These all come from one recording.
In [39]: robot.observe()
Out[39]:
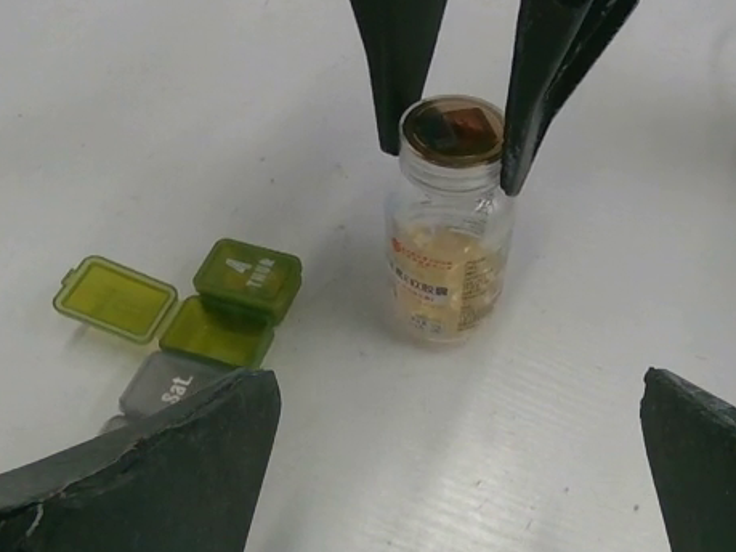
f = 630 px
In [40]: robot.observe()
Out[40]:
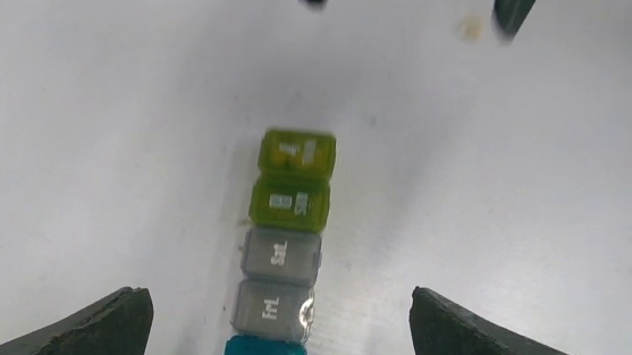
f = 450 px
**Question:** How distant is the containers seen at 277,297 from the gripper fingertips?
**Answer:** about 74 millimeters

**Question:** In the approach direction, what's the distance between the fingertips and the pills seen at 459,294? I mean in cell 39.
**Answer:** about 86 millimeters

